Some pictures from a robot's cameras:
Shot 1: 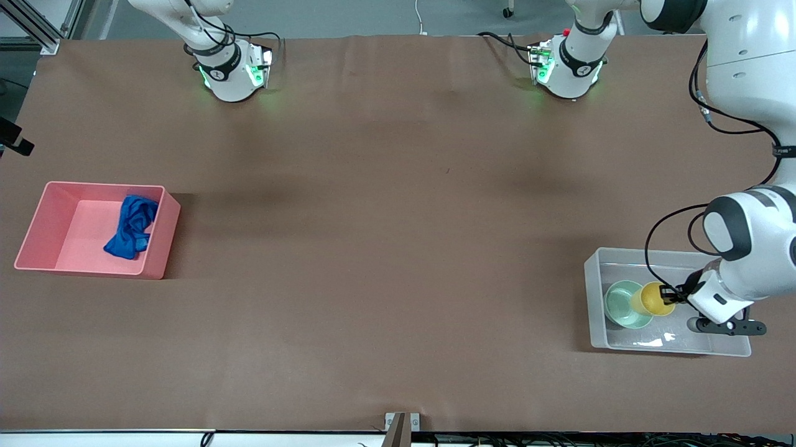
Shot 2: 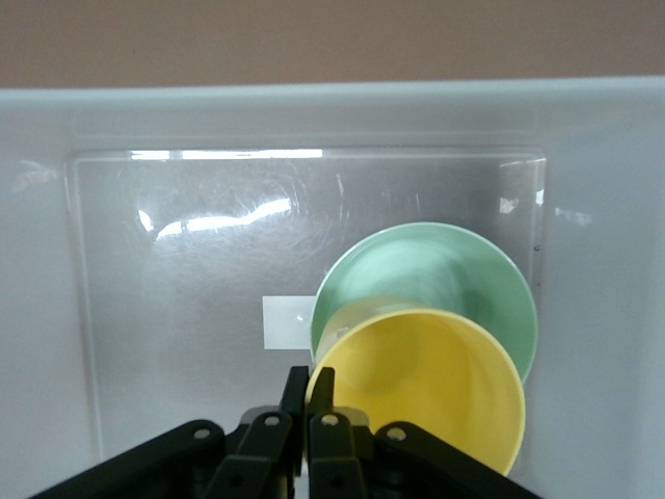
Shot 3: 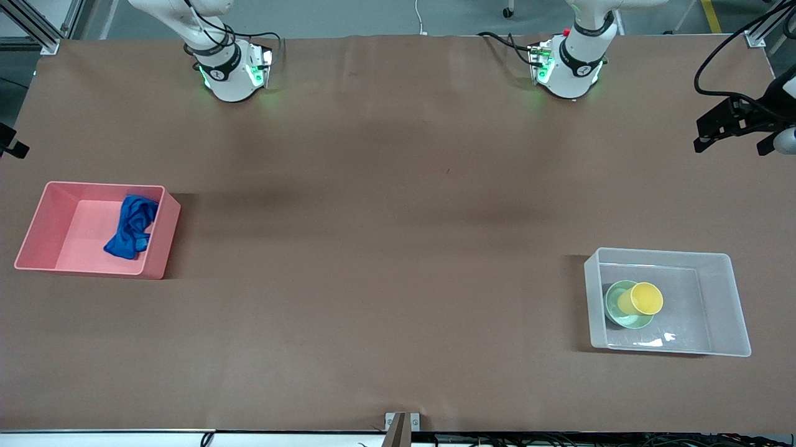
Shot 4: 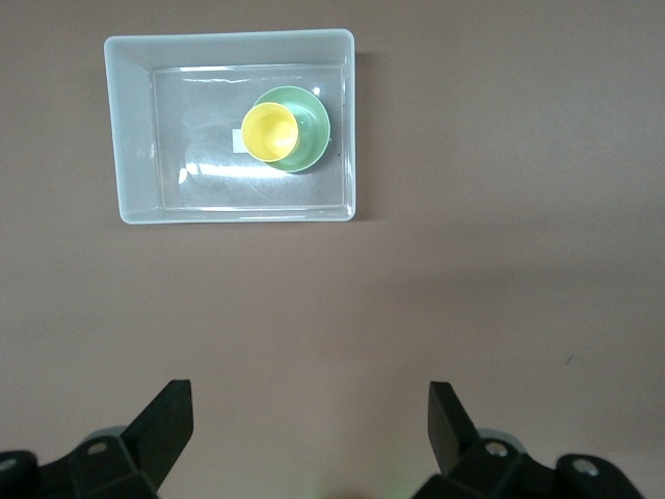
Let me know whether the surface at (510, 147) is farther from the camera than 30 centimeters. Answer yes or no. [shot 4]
Yes.
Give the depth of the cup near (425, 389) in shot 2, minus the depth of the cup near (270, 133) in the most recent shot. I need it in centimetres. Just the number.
-34.2
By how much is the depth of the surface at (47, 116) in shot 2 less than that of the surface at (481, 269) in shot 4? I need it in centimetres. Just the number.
47.2
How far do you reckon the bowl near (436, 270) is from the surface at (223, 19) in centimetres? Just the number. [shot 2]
19.8
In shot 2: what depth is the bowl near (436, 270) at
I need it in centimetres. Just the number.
24.9
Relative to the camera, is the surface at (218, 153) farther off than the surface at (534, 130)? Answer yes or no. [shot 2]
Yes.
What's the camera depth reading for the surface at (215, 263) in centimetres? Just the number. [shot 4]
65.1
